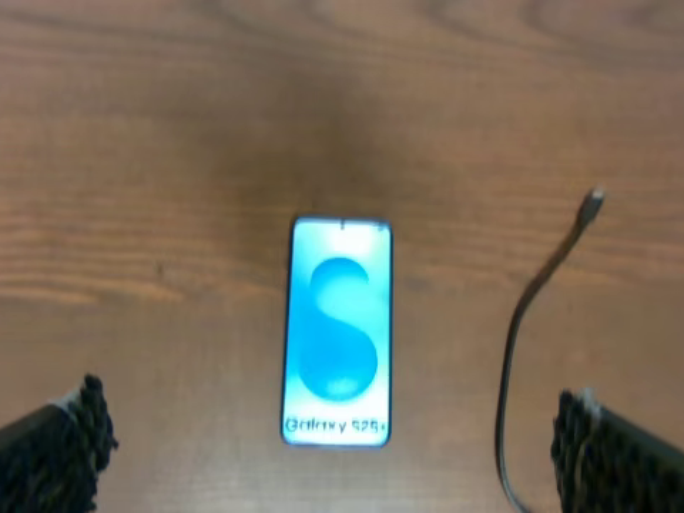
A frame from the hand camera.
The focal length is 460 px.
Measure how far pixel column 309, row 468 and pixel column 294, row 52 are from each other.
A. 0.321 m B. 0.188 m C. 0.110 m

A

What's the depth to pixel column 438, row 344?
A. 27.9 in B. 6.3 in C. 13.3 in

C

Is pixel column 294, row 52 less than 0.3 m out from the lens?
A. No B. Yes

A

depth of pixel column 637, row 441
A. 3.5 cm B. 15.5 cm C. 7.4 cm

C

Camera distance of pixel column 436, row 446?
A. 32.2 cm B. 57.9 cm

A

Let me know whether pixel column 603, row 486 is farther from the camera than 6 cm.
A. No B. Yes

B

